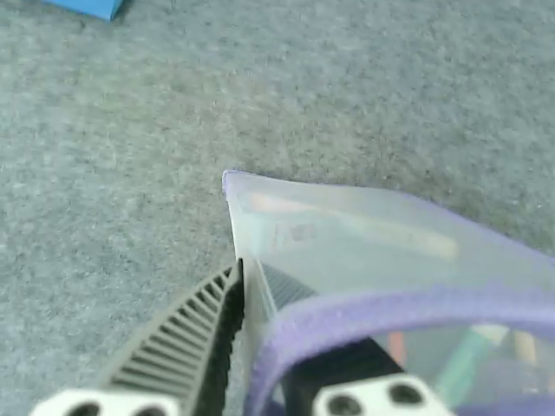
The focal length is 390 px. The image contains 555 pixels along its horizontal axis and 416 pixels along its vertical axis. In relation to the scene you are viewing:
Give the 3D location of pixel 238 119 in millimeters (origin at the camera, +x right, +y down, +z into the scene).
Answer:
(-28, -69, 301)

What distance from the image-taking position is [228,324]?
108mm

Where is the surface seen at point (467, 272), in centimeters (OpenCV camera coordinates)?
(12.6, 4.2, 25.9)

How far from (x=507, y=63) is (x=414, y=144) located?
113mm

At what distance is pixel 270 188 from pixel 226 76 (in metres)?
0.102

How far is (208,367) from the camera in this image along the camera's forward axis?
0.087 meters

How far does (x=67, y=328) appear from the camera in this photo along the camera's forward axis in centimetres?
25.5

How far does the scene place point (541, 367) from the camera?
24.1 centimetres

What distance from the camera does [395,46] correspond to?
0.325m

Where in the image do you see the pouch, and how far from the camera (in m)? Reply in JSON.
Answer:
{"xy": [347, 247], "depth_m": 0.253}

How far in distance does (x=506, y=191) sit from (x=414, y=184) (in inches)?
2.74

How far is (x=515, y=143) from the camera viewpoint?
0.306 meters

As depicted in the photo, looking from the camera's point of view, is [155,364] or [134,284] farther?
[134,284]

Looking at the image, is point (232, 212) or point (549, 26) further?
point (549, 26)

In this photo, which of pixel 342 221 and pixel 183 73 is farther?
pixel 183 73

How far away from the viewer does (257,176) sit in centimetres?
28.8

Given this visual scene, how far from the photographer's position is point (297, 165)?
0.293 metres
